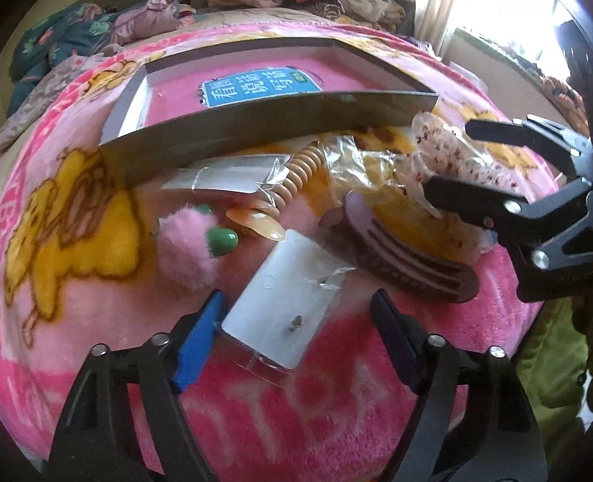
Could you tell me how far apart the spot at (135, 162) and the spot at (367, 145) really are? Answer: About 17.5 centimeters.
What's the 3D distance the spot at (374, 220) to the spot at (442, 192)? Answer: About 4.2 centimeters.
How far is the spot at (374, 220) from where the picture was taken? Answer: About 12.4 centimeters.
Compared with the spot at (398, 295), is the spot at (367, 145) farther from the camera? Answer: Yes.
